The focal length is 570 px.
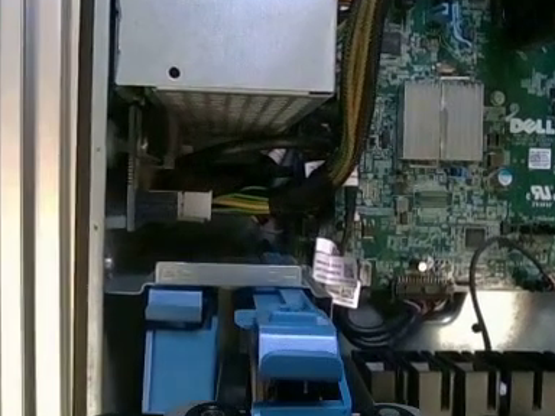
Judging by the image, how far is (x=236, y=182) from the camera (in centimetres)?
24.6

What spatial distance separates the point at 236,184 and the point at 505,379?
145 millimetres

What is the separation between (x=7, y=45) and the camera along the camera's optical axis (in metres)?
0.316

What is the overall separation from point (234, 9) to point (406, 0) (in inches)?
6.91

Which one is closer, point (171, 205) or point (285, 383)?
point (285, 383)

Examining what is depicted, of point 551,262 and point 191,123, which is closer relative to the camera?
point 191,123

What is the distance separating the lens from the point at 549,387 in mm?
253

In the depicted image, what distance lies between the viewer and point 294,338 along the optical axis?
0.132 m

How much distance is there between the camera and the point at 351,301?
0.261m

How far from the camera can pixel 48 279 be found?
327 mm

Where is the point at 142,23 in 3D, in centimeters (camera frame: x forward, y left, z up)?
(15.7, 3.8, 5.2)

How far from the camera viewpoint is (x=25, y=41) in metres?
0.318

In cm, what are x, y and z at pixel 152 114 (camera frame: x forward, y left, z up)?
(19.4, 4.3, 3.2)

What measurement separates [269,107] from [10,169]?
0.200 meters

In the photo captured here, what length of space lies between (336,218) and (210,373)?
11.6 cm

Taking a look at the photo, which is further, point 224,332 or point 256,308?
point 224,332

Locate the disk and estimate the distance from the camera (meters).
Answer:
[297,351], 0.127 meters

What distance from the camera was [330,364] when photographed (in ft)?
0.413
